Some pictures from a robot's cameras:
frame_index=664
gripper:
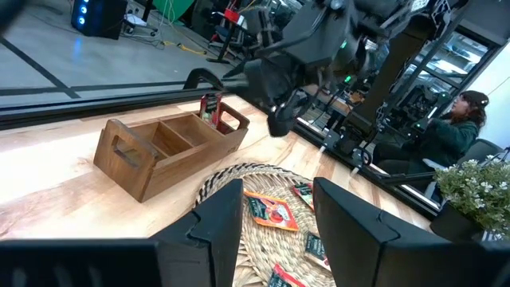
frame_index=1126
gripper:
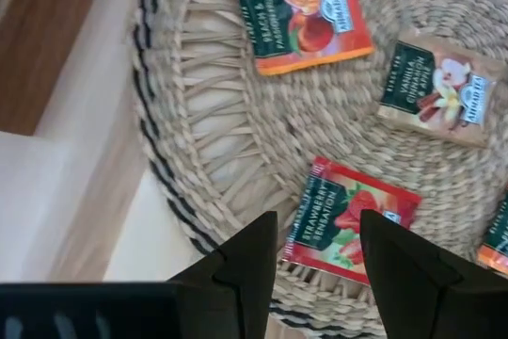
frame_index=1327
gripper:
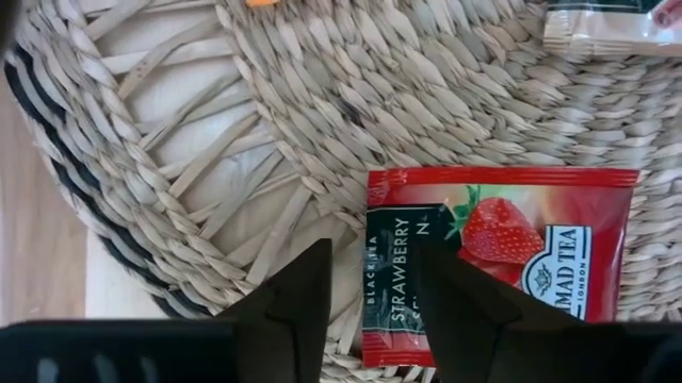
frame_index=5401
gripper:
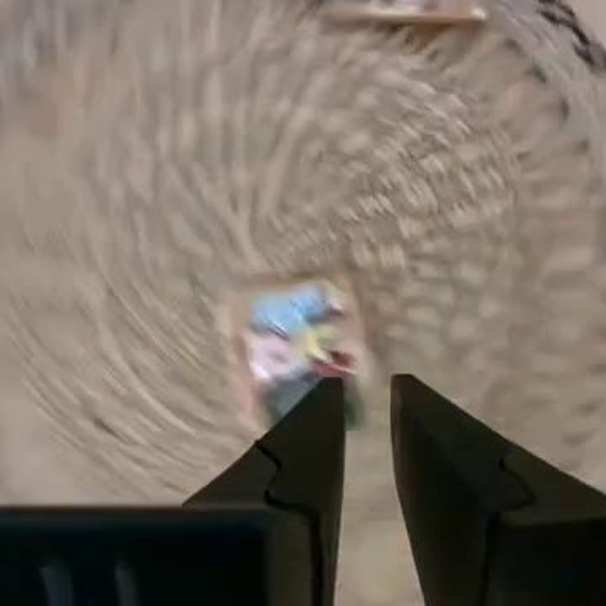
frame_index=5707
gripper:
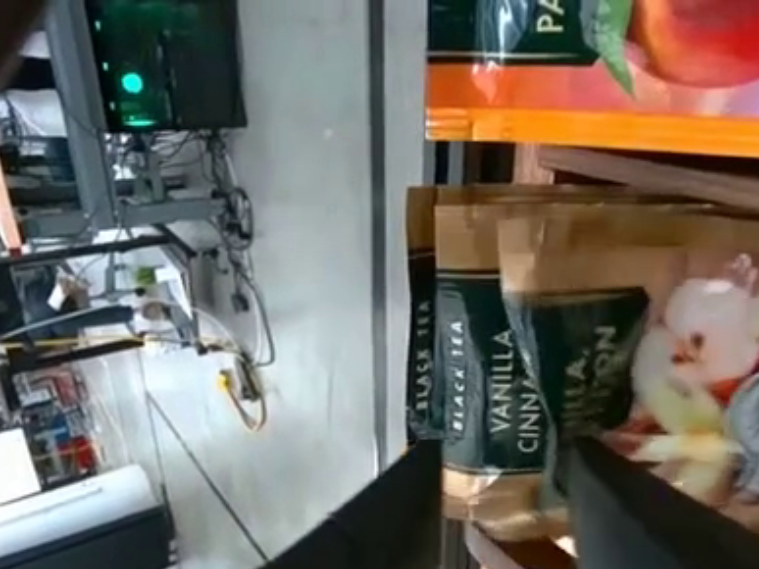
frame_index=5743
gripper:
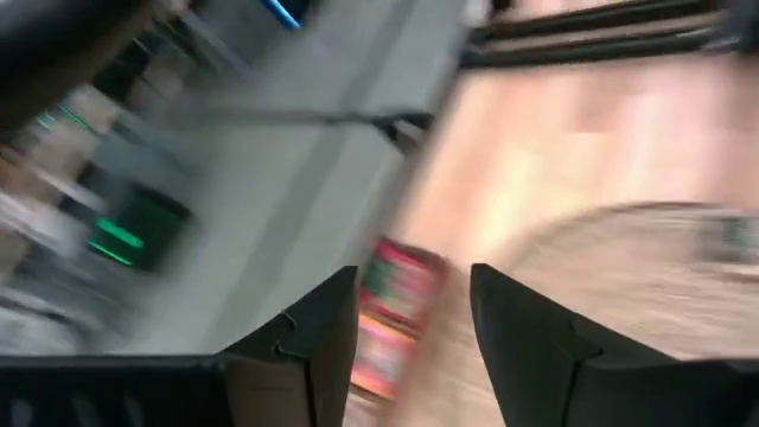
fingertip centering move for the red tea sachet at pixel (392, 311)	0.0 centimetres to the left / 17.9 centimetres down
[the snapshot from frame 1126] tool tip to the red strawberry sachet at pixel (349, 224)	8.8 centimetres
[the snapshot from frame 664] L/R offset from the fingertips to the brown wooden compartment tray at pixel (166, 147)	13.4 centimetres to the left
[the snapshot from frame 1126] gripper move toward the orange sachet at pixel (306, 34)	0.3 centimetres to the left / 7.2 centimetres up / 10.8 centimetres forward
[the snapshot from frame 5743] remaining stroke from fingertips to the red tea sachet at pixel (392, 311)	25.5 centimetres
